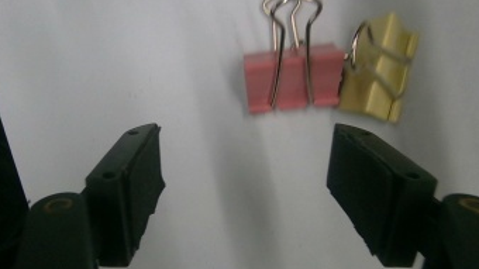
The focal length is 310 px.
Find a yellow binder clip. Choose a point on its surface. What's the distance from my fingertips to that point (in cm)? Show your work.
Where the fingertips would meet: pixel (244, 161), depth ≈ 11.2 cm
Yellow binder clip: pixel (379, 57), depth ≈ 12.4 cm
Ahead = object depth − fingertip depth = 12.4 − 11.2 = 1.2 cm
Right of the fingertips ≈ 5.6 cm
Down from the fingertips ≈ -4.2 cm
Total distance = √(ahead² + right² + down²) = √(1.2² + 5.6² + (-4.2)²) = 7.1 cm
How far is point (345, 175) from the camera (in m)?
0.091
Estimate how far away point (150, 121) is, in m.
0.154
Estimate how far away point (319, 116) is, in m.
0.149
